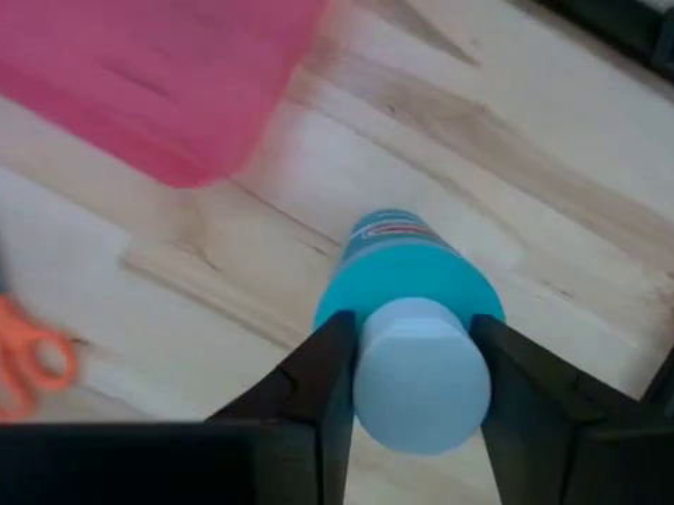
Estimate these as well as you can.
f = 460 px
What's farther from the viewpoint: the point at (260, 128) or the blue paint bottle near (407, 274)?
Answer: Comparing the point at (260, 128) with the blue paint bottle near (407, 274), the object at greater depth is the point at (260, 128).
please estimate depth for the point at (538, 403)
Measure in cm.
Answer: The estimated depth of the point at (538, 403) from the camera is 6.5 cm.
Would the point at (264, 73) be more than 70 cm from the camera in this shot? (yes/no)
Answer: No
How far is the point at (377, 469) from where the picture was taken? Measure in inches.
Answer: From where the picture was taken, the point at (377, 469) is about 11.3 in away.
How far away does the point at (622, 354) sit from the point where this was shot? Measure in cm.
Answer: The estimated depth of the point at (622, 354) from the camera is 27.4 cm.
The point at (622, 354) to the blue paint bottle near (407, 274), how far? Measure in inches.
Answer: Measured in 3D, the distance from the point at (622, 354) to the blue paint bottle near (407, 274) is 9.3 in.
